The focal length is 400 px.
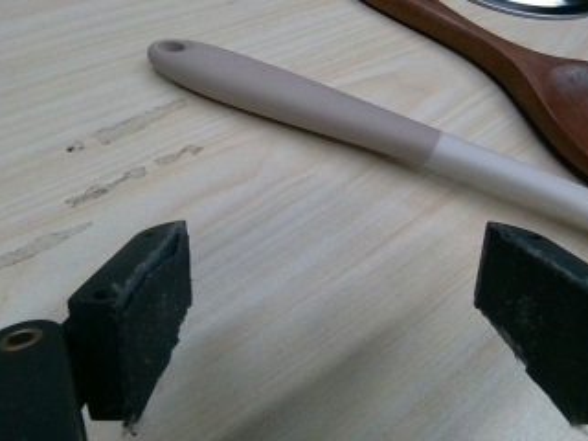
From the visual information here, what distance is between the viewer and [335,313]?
12.8 cm

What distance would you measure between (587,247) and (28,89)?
234 millimetres

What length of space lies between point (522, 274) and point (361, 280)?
6.2cm

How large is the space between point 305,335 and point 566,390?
7.1 centimetres

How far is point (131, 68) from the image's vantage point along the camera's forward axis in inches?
7.08

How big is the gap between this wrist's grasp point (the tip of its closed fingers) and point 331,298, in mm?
25

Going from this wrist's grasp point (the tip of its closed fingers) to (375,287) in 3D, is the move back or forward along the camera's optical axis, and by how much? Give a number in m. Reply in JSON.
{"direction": "forward", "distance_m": 0.021}

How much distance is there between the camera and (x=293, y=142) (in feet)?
0.539

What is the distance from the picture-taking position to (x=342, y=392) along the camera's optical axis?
0.380 ft

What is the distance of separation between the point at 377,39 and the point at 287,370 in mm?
172

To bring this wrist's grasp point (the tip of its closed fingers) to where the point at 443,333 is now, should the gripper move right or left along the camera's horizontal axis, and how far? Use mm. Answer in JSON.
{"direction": "right", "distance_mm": 37}

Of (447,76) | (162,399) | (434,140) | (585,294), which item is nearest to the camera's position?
(585,294)

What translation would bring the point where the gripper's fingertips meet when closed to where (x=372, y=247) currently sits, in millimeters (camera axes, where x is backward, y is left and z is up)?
(-29, -17, -2)

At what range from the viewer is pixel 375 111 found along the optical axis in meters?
0.156

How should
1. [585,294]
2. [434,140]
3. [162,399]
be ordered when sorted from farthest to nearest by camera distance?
1. [434,140]
2. [162,399]
3. [585,294]

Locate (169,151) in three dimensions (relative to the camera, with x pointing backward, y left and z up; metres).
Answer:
(-0.157, 0.049, 0.027)

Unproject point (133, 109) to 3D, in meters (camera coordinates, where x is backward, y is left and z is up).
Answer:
(-0.167, 0.067, 0.046)

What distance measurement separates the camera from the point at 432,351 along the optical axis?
12.4cm

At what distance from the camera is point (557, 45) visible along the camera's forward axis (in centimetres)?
22.0

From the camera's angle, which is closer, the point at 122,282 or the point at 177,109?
the point at 122,282

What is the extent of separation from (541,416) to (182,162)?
14.7 cm

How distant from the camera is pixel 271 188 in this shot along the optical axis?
152 mm

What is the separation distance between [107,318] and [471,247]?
4.95 inches

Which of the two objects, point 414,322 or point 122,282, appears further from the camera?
point 414,322

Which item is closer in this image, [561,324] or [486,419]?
[561,324]

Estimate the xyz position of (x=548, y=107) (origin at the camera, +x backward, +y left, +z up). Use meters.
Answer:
(-0.171, -0.111, 0.049)

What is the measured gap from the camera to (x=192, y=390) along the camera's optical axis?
11.3 centimetres
